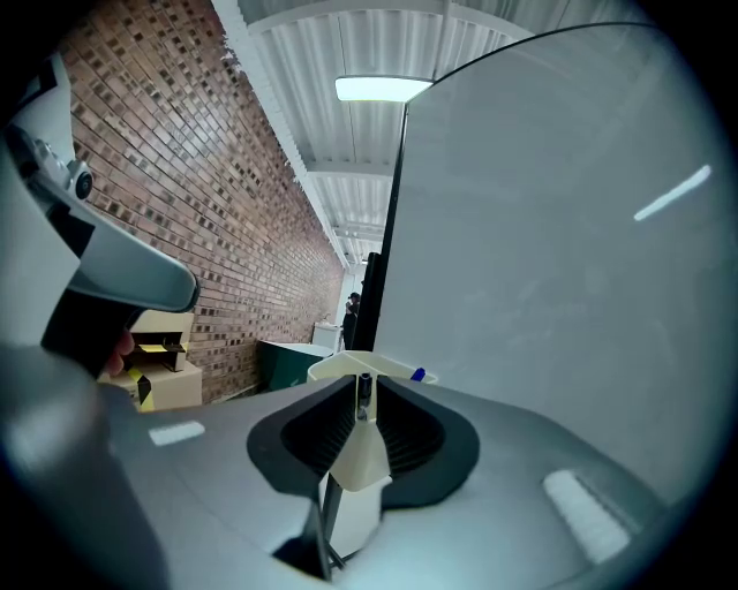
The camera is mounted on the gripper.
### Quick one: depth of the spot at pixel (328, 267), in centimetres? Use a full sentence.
The spot at pixel (328, 267) appears at a camera distance of 352.6 centimetres.

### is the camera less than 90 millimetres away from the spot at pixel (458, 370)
Nope

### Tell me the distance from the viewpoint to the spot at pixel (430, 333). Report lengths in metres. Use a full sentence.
Looking through the camera, the spot at pixel (430, 333) is about 0.201 metres away.

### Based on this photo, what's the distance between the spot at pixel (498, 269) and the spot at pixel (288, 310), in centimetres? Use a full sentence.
The segment joining the spot at pixel (498, 269) and the spot at pixel (288, 310) has a length of 235.4 centimetres.

